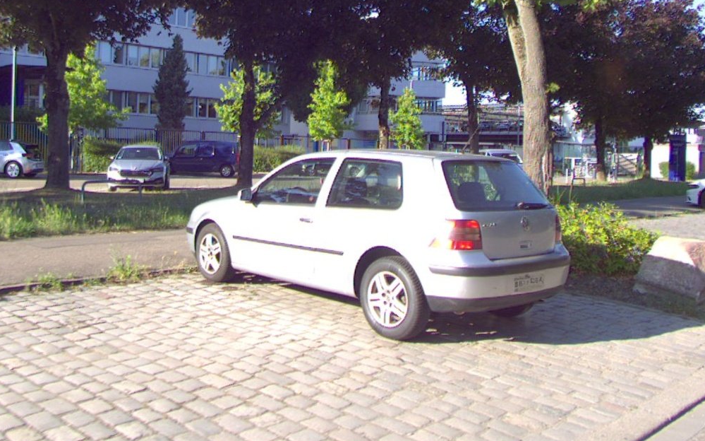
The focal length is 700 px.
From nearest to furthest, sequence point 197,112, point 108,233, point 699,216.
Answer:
1. point 108,233
2. point 699,216
3. point 197,112

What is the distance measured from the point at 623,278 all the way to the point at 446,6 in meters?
16.9

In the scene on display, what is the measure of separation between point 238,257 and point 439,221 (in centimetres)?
249

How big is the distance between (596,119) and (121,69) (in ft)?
109

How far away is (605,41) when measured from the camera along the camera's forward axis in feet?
109

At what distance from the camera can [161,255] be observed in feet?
26.4

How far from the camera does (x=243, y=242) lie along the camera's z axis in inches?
277

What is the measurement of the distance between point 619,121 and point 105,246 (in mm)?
36629

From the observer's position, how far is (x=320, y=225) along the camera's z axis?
6.23 meters

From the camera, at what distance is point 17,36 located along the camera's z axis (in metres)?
17.2

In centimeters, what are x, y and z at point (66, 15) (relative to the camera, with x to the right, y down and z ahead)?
(-711, -488, 1630)

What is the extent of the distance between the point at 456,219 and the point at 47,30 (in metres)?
13.2

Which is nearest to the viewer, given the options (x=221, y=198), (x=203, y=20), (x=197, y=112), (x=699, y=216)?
(x=221, y=198)

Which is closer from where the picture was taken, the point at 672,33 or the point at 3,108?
the point at 3,108

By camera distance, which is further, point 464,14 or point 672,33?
point 672,33

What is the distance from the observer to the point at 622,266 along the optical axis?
8.69 meters

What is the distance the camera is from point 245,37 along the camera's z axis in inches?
774

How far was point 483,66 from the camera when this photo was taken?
2911 centimetres

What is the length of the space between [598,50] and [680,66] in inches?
248

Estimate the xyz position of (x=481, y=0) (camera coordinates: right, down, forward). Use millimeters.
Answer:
(1748, -2919, 9864)

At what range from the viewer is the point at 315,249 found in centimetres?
627

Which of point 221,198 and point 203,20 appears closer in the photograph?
point 221,198

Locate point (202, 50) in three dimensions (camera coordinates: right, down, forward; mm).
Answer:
(-12678, -13841, 57468)
